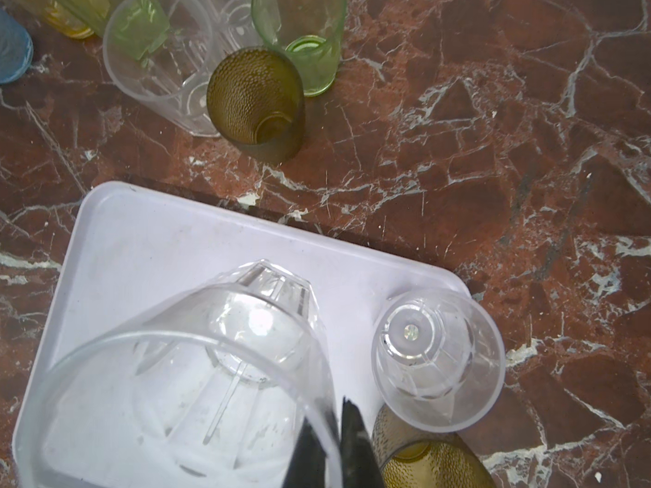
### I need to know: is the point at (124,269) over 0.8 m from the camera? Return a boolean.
False

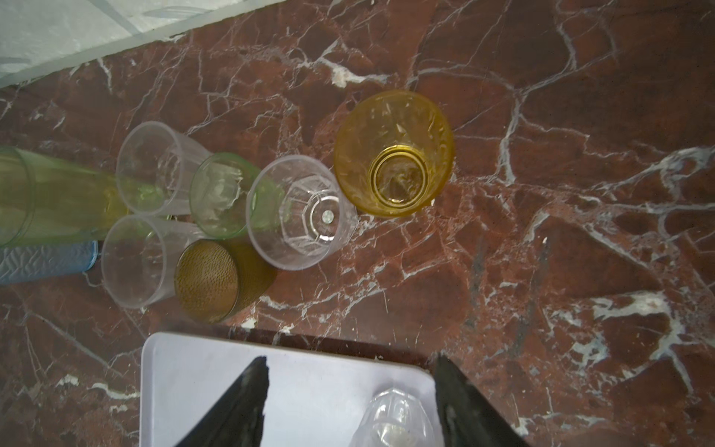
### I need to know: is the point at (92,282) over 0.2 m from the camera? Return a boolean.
True

